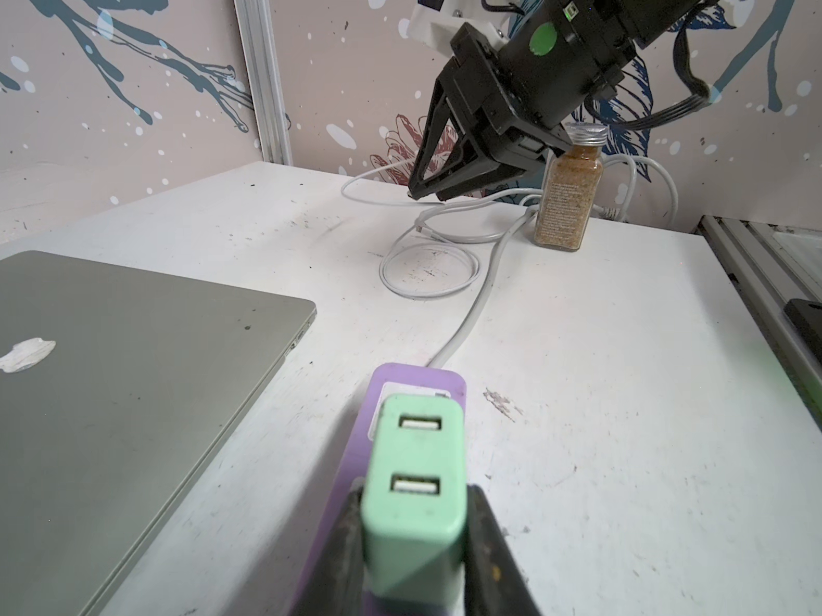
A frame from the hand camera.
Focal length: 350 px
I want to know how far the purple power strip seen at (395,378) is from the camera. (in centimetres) 17.4 cm
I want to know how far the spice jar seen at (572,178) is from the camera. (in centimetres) 34.3 cm
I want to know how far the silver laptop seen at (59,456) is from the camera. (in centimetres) 16.8 cm
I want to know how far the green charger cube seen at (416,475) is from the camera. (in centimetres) 8.8 cm
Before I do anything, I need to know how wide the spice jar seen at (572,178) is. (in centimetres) 5.0 cm
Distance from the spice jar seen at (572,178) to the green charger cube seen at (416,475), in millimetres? 339 mm
